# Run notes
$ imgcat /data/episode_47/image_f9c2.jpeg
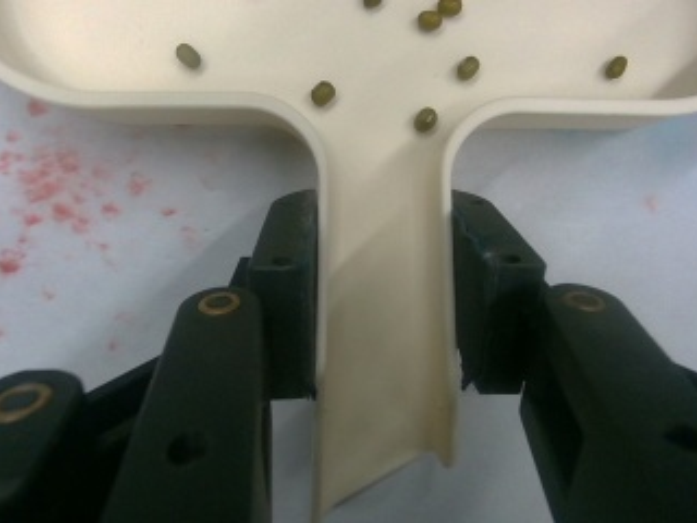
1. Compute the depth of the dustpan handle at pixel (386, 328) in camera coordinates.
10.1 centimetres
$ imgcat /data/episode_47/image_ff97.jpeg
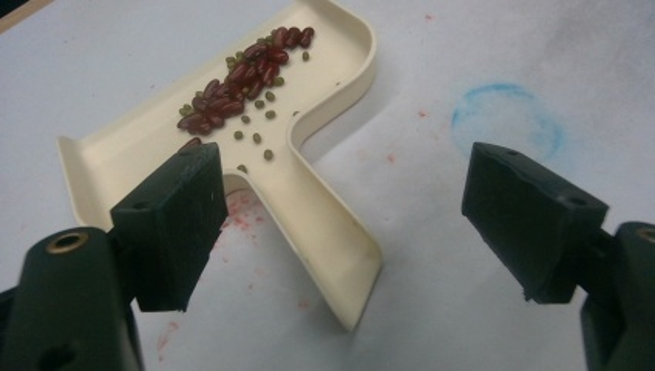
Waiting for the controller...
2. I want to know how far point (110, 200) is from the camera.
18.3 centimetres
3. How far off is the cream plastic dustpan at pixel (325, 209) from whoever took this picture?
15.3 centimetres
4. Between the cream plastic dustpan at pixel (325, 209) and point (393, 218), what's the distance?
3.1 centimetres
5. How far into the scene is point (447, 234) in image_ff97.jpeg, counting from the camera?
13.6 centimetres
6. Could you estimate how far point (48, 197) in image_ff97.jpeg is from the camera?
19.6 centimetres
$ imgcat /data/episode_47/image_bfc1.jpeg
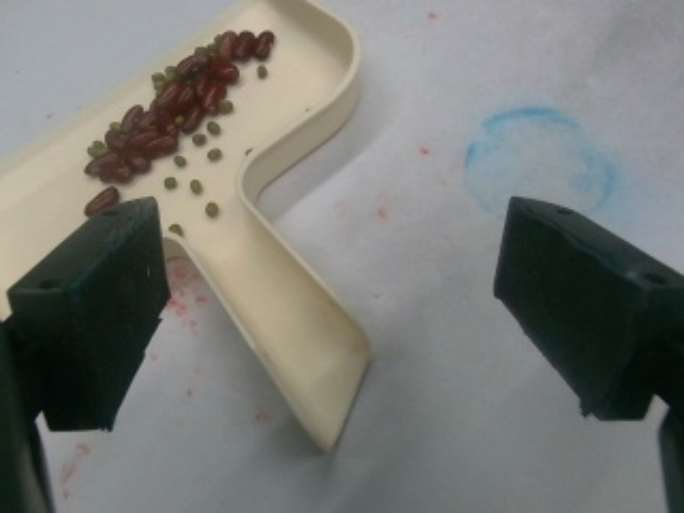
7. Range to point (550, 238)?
9.1 centimetres
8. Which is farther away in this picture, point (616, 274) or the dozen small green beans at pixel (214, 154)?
the dozen small green beans at pixel (214, 154)
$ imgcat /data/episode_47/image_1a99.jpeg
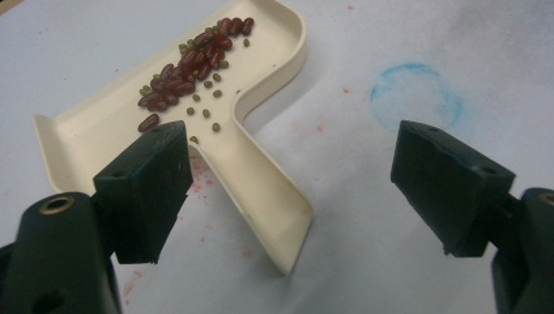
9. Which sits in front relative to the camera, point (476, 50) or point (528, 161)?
point (528, 161)
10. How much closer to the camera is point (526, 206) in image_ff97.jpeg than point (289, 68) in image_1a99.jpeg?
8.7 centimetres
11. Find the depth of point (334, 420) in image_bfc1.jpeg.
13.0 centimetres
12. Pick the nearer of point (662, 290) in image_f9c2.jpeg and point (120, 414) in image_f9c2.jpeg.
point (120, 414) in image_f9c2.jpeg
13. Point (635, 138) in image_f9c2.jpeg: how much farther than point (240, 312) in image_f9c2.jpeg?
4.4 centimetres
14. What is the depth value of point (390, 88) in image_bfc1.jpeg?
18.4 centimetres
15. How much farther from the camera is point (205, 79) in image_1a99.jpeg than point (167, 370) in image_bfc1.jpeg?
4.8 centimetres
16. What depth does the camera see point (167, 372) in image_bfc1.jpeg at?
14.4 centimetres
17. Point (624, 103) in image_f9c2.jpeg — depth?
8.8 centimetres
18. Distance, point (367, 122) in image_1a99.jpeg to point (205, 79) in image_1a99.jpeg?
11.0 centimetres
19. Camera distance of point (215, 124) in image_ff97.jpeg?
18.8 centimetres
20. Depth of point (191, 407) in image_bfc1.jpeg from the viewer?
13.7 centimetres
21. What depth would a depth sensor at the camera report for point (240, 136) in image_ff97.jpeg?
18.1 centimetres
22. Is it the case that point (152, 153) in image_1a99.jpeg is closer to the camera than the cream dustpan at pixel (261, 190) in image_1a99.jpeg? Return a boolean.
true
